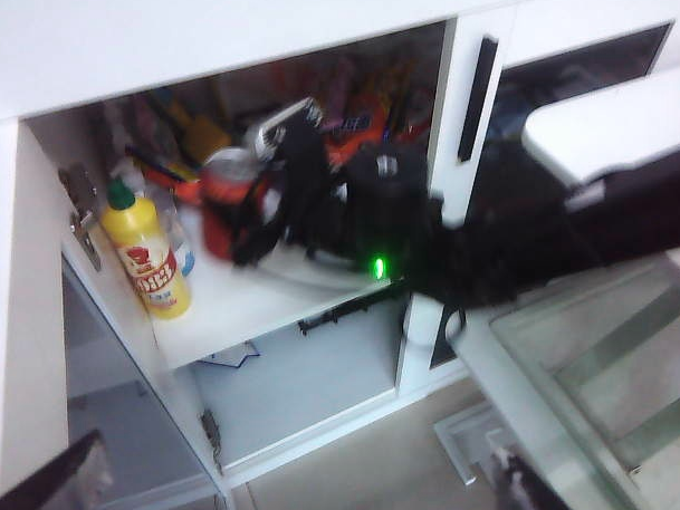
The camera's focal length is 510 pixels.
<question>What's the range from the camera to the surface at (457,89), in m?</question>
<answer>0.537</answer>
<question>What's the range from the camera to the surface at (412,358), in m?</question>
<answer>0.991</answer>
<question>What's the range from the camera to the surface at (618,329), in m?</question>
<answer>0.733</answer>
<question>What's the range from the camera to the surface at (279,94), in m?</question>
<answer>1.030</answer>
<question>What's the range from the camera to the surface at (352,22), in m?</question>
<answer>0.433</answer>
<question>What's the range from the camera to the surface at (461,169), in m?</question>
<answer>0.632</answer>
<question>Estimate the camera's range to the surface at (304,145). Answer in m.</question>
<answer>0.428</answer>
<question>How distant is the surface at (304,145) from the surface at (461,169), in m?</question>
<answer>0.275</answer>
